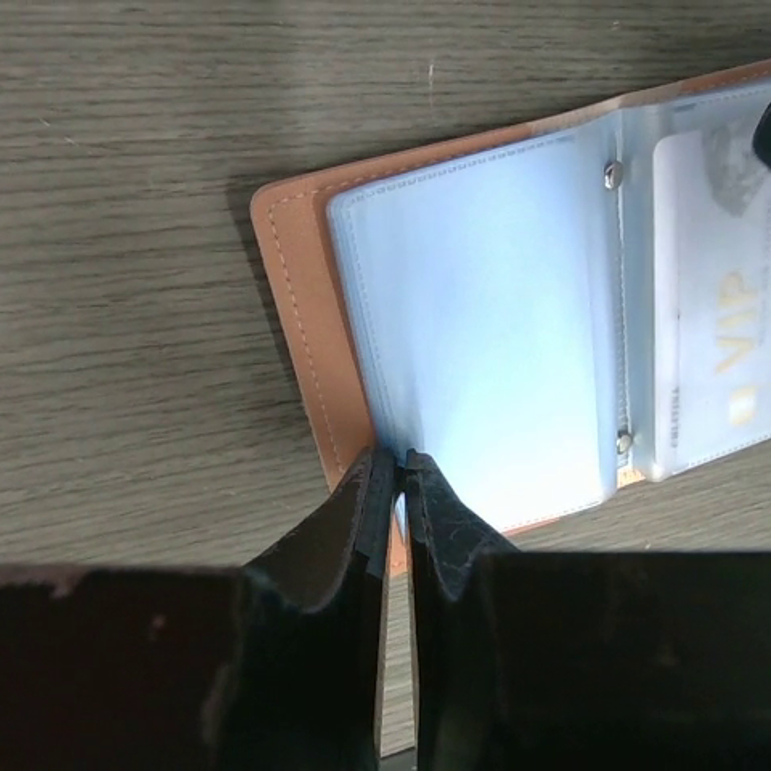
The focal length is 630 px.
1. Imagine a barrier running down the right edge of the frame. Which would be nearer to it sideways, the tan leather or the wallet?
The wallet.
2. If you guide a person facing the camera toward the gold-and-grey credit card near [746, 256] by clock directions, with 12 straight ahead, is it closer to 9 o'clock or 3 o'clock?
9 o'clock.
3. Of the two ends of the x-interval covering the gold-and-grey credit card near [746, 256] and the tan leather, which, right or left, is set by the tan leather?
Left.
